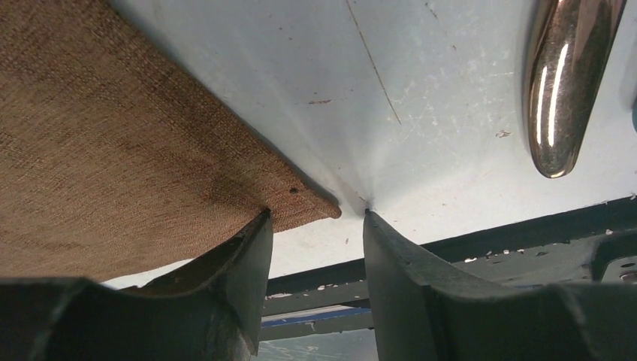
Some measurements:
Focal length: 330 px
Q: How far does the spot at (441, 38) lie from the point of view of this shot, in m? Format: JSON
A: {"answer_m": 0.081}
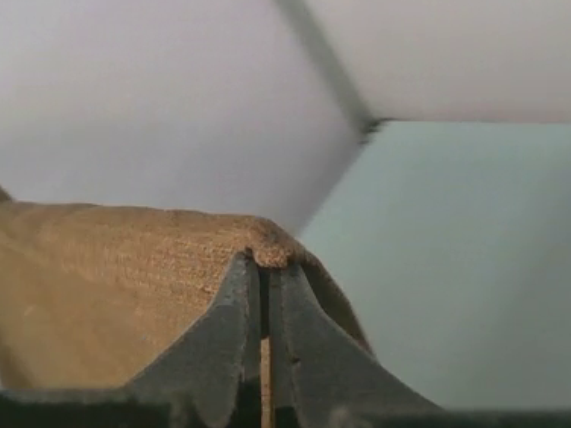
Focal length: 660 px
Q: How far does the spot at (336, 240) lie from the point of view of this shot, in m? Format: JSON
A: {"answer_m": 0.960}
